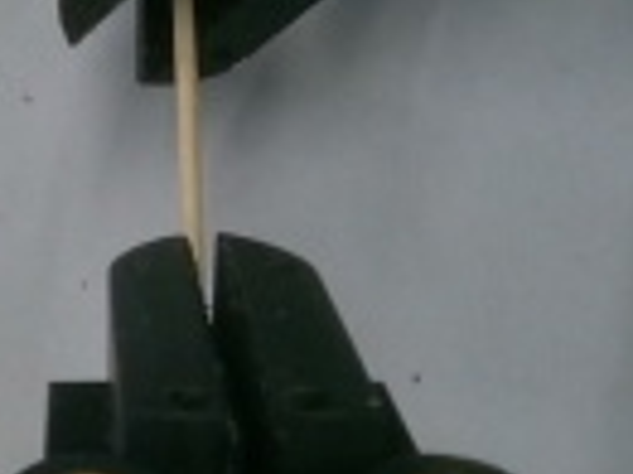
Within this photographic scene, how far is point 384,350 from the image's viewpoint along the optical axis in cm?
14.7

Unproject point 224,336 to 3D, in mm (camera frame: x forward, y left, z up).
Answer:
(92, 8, -9)

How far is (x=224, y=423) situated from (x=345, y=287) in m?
0.075

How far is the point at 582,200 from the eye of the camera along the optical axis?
15.9cm

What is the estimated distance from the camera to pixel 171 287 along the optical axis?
0.092m

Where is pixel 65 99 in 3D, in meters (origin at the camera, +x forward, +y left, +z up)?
(0.152, 0.037, 0.020)

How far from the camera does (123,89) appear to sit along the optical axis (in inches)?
6.06

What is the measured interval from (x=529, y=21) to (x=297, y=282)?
88 mm

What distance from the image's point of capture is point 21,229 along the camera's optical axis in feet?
0.475

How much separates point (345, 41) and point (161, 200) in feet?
0.122

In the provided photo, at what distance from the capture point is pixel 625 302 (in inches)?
6.09

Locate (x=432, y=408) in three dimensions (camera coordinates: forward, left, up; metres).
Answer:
(0.146, -0.015, -0.023)

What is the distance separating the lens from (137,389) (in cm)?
7.7

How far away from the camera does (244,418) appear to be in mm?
82

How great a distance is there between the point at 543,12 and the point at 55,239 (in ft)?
0.264

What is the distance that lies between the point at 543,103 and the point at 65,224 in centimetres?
7.2

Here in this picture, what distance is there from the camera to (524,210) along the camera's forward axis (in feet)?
0.515
